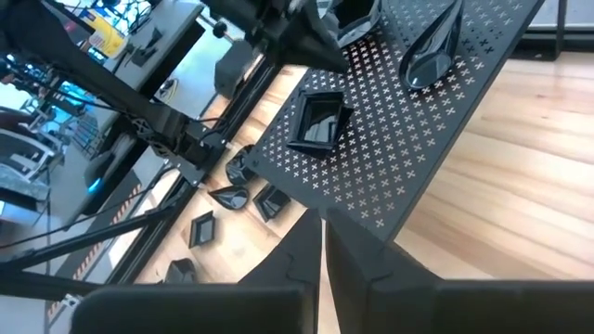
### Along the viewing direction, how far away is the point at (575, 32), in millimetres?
337 mm

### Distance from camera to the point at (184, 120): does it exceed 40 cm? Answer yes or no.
yes

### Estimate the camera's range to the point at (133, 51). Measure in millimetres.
984 mm

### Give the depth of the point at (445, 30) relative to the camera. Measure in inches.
11 in

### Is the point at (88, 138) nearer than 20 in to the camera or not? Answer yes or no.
no

